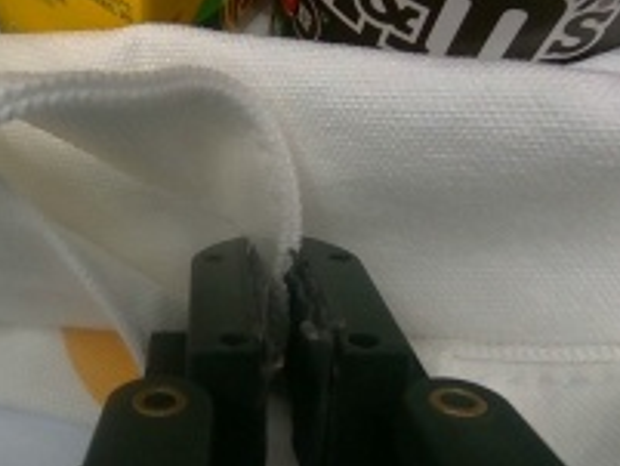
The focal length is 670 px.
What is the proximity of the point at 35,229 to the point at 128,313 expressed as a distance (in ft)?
0.059

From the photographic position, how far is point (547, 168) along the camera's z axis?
0.297 ft

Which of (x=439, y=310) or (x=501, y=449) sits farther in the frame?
(x=439, y=310)

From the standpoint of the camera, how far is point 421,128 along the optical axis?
88 mm

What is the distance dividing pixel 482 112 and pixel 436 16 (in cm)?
1.3

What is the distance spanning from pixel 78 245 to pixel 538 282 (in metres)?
0.067

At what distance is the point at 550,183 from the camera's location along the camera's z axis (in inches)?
3.65

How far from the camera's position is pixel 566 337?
108mm

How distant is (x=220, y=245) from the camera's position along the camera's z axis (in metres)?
0.097

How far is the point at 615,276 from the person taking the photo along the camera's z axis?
0.105 meters

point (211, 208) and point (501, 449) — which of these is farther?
point (211, 208)

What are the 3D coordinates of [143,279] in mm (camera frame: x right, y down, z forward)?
(-25, 7, 96)

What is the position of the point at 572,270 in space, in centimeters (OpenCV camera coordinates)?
(3.7, 0.6, 10.4)

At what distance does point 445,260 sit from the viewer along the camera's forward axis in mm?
103

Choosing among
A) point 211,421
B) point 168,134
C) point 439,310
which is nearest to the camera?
point 211,421

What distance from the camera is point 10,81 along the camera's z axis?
0.197 ft

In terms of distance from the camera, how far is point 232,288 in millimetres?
86

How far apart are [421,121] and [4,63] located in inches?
2.38

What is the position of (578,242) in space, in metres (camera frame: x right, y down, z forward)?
(0.037, 0.002, 0.102)

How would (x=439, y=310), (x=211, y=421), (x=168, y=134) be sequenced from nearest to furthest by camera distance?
(x=211, y=421)
(x=168, y=134)
(x=439, y=310)

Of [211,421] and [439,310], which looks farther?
[439,310]

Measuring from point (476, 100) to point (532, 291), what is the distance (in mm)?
33

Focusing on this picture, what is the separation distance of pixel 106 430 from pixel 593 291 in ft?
0.247
